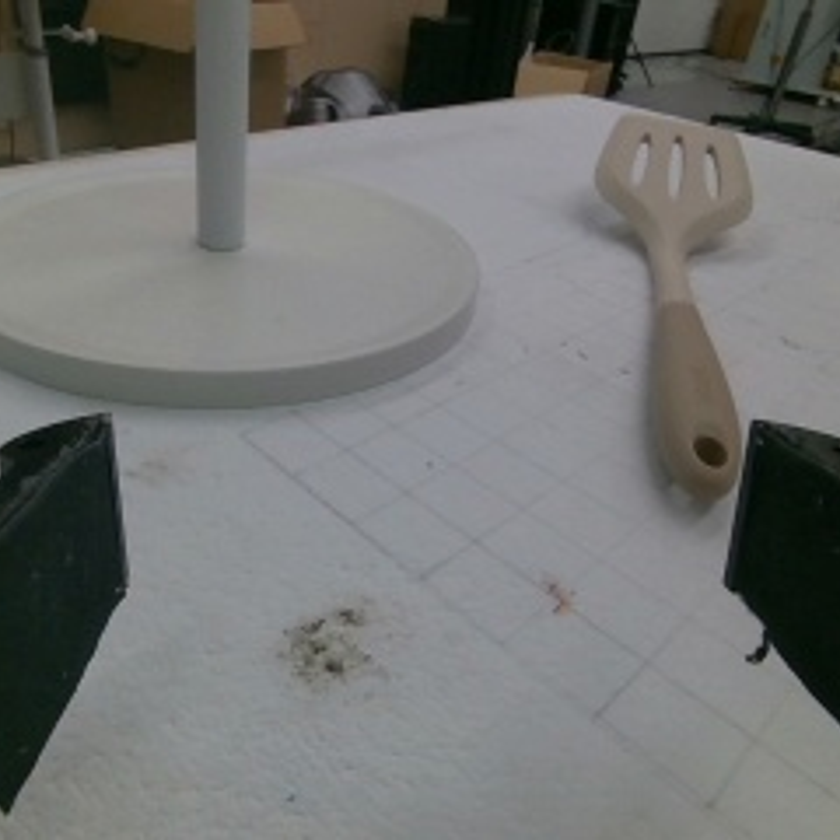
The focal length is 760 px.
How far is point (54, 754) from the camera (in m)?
0.13
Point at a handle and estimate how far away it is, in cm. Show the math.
Location: (698, 432)
Edges: (657, 405), (730, 394)
Apparent size = sqrt((730 - 657)^2 + (405 - 394)^2) = 74 px
Real size: about 2.1 cm
Distance from the camera = focal length * real size / apparent size = 760 * 2.1 / 74 = 21.6 cm
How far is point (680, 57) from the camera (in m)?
5.04
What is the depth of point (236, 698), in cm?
14.2
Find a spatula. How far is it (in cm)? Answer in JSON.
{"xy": [666, 201], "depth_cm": 37.2}
